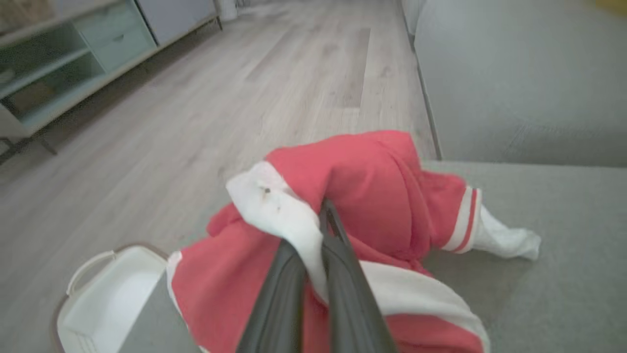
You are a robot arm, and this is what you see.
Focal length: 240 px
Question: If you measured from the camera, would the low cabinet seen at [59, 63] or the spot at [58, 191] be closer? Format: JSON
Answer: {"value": "spot at [58, 191]"}

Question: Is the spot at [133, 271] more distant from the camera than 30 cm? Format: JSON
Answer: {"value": true}

